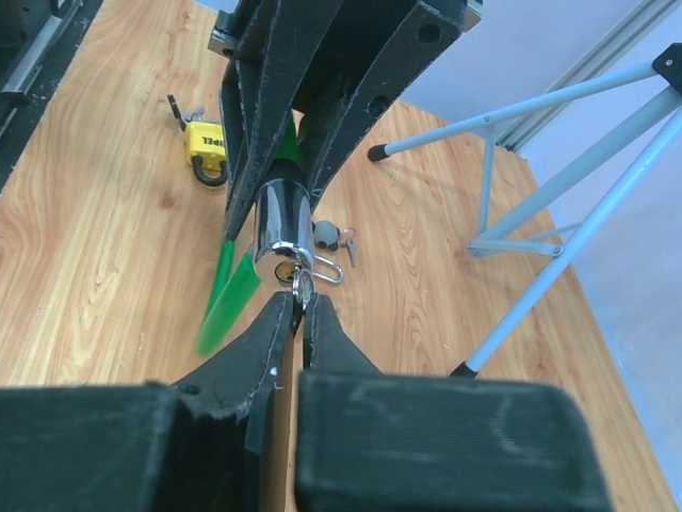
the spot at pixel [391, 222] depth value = 53.8cm
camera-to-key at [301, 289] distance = 15.2cm
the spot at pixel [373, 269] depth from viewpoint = 47.8cm
